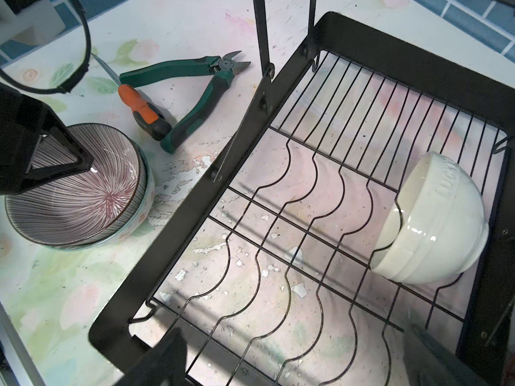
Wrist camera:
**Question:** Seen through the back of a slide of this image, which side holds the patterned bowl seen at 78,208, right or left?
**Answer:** Right

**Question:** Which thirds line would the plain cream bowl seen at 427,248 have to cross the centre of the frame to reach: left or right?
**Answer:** Left

